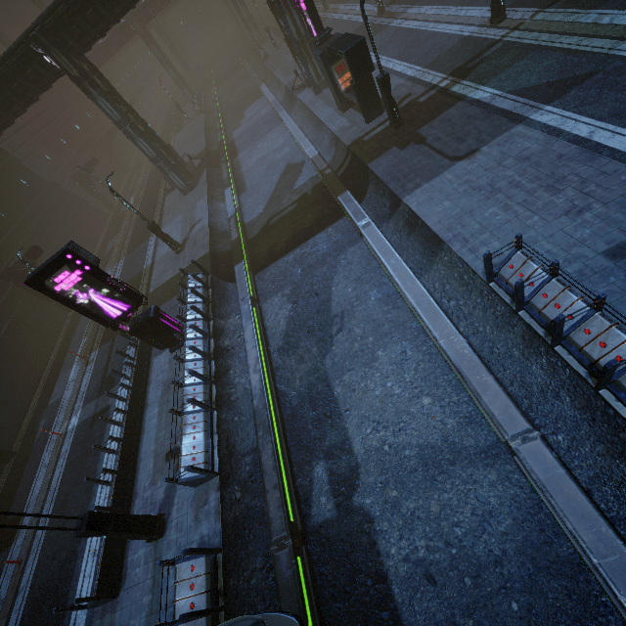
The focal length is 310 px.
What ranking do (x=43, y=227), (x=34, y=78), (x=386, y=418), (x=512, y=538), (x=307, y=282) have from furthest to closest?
(x=43, y=227)
(x=34, y=78)
(x=307, y=282)
(x=386, y=418)
(x=512, y=538)

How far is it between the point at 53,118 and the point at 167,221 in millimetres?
27271

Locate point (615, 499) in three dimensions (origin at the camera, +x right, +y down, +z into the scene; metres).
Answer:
(6.05, 3.73, 6.26)

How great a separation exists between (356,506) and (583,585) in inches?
188

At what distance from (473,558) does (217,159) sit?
34101 millimetres

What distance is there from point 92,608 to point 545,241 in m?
17.5

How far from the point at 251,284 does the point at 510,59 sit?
635 inches

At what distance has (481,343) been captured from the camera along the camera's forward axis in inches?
361

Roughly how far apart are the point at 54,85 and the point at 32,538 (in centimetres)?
5349

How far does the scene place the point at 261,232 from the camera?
1938cm

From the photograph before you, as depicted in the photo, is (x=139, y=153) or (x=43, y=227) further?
(x=139, y=153)

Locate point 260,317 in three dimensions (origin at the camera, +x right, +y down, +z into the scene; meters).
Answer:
(-2.47, 0.21, 14.75)

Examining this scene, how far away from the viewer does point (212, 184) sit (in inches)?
1045

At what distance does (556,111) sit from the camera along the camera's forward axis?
11.4m

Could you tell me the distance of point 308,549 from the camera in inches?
340

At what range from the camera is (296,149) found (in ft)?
77.2

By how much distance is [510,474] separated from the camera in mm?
7383

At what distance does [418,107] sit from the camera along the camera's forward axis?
16156mm

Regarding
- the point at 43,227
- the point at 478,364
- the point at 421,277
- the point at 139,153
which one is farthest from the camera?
the point at 139,153

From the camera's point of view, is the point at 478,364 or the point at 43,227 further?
the point at 43,227

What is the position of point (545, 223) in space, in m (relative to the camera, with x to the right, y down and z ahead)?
(6.82, -2.63, 9.19)

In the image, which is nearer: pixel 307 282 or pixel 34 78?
pixel 307 282

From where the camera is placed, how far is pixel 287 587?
25.4 ft
